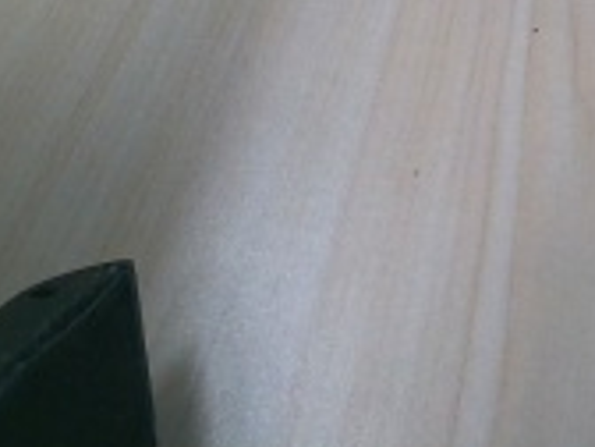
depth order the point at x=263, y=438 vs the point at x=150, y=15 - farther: the point at x=150, y=15
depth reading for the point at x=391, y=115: 12 centimetres
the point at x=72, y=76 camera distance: 13 centimetres
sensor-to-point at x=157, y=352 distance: 11 centimetres
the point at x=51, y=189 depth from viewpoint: 12 centimetres
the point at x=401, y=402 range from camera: 10 centimetres
